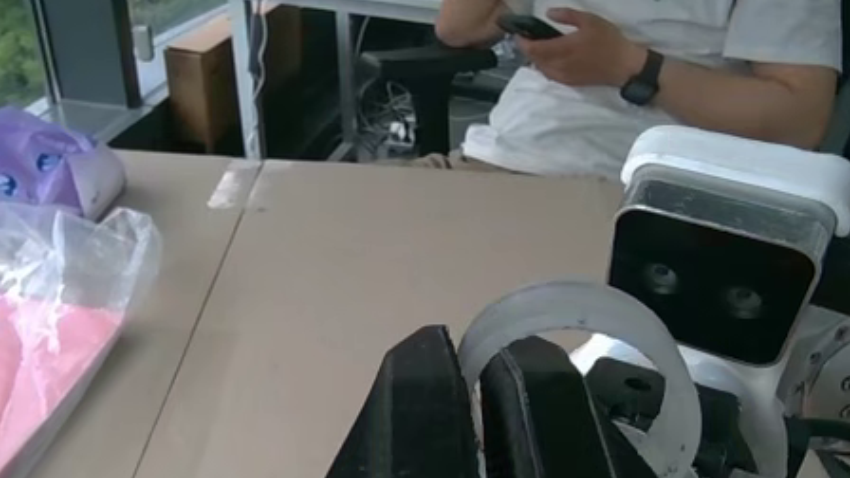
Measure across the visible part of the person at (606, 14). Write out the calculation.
Physical size ≈ 56.4 cm
Opposite edges: (439, 14), (839, 14)
Size in pixels = 839 − 439 = 400 px
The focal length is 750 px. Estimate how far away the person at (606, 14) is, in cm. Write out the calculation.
Depth = focal length × physical size / size in pixels = 750 × 56.4 / 400 = 105.8 cm
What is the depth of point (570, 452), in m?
0.069
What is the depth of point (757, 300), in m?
0.155
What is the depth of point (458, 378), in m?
0.080
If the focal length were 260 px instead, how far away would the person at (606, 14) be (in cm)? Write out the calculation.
Depth = focal length × physical size / size in pixels = 260 × 56.4 / 400 = 36.7 cm
